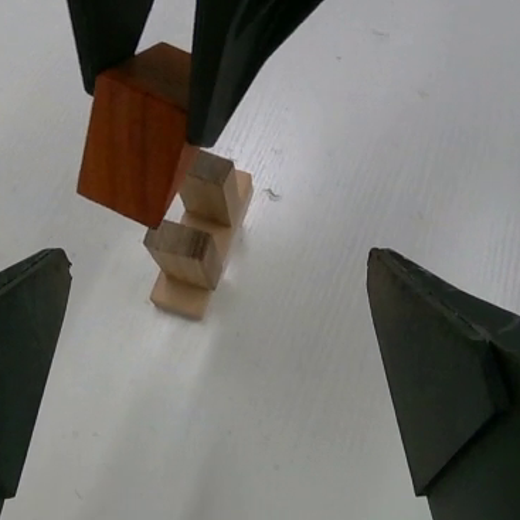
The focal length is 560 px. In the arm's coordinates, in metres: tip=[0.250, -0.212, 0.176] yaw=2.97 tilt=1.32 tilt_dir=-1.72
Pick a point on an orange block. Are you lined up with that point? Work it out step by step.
Orange block: pixel (138, 156)
Going straight down, the gripper lands at: (247, 357)
Offset right in the image ≈ -0.022 m
Offset up in the image ≈ 0.031 m
Image right, in the arm's axes = (cos(yaw), sin(yaw)) = (cos(2.97), sin(2.97)) = (-0.985, 0.171)
Image up, in the arm's axes = (-sin(yaw), cos(yaw)) = (-0.171, -0.985)
Move = offset right * image right + offset up * image up = -0.022 * (-0.985, 0.171) + 0.031 * (-0.171, -0.985) = (0.016, -0.034) m
New position = tip + move = (0.250, -0.212) + (0.016, -0.034) = (0.266, -0.246) m
Distance to move = sqrt(0.016^2 + (-0.034)^2) = 0.038 m
Lined up (within 0.02 m)? 0.038 >= 0.02, so no
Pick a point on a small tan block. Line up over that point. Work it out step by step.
Small tan block: pixel (184, 252)
Going straight down, the gripper lands at: (247, 357)
Offset right in the image ≈ -0.023 m
Offset up in the image ≈ 0.035 m
Image right, in the arm's axes = (cos(yaw), sin(yaw)) = (cos(2.97), sin(2.97)) = (-0.985, 0.171)
Image up, in the arm's axes = (-sin(yaw), cos(yaw)) = (-0.171, -0.985)
Move = offset right * image right + offset up * image up = -0.023 * (-0.985, 0.171) + 0.035 * (-0.171, -0.985) = (0.017, -0.038) m
New position = tip + move = (0.250, -0.212) + (0.017, -0.038) = (0.267, -0.250) m
Distance to move = sqrt(0.017^2 + (-0.038)^2) = 0.042 m
Lined up already (within 0.02 m)? 0.042 >= 0.02, so no
